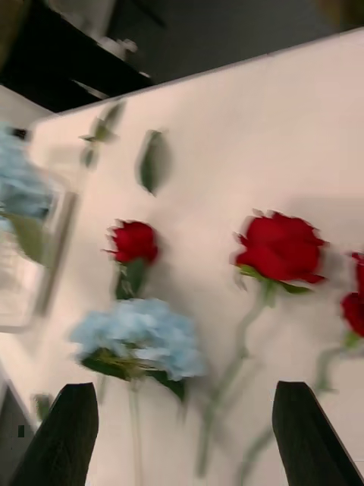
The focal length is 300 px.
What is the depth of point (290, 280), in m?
0.31
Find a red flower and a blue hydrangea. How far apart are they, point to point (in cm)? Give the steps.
Red flower: pixel (132, 240), depth ≈ 42.1 cm
Blue hydrangea: pixel (155, 335), depth ≈ 35.0 cm
Gap across the image ≈ 11.8 cm
Depth gap = 42.1 − 35.0 = 7.1 cm
Straight-line distance = √(gap across the image² + depth gap²) = √(11.8² + 7.1²) = 13.8 cm
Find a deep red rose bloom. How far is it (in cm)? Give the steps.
Position in the image: (276, 247)
Edge pixels: (239, 241), (321, 253)
Size in pixels = √((321 − 239)² + (253 − 241)²) = 83 px
Actual size ≈ 7.3 cm
Depth = focal length × actual size ÷ size in pixels = 300 × 7.3 ÷ 83 = 26.4 cm
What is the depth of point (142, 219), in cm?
49.8
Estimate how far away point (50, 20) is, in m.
1.21
